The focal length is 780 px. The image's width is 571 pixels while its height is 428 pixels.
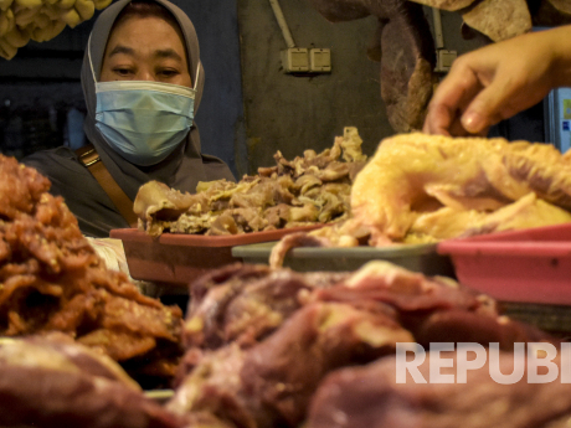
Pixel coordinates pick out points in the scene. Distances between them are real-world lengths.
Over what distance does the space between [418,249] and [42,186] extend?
1.98ft

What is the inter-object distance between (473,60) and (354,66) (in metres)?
3.82

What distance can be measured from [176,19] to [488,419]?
3.31 meters

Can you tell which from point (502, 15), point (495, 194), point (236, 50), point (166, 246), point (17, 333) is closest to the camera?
point (17, 333)

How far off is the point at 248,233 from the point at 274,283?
1.01 meters

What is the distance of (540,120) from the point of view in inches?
314

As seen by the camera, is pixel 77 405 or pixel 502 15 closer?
pixel 77 405

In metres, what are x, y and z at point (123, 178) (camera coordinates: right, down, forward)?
(-0.71, -0.16, 3.46)

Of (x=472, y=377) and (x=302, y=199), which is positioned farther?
(x=302, y=199)

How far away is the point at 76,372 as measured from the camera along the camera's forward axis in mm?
557

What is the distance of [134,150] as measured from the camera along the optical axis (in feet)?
11.2

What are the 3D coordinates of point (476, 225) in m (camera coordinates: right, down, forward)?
(0.32, 0.02, 1.31)

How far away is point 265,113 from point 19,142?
735cm

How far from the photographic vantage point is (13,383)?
1.70 feet

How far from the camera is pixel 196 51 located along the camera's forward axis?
3581 mm

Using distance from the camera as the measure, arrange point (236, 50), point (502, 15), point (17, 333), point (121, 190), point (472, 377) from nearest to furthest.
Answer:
point (472, 377)
point (17, 333)
point (502, 15)
point (121, 190)
point (236, 50)

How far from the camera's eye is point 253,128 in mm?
5047

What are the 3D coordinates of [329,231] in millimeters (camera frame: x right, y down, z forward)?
(75, 29, 1312)

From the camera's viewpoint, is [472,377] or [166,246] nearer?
[472,377]

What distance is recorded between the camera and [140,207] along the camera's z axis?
86.2 inches

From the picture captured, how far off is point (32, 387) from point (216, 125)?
15.8 ft

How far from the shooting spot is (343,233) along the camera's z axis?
4.22 feet

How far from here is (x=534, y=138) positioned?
799cm
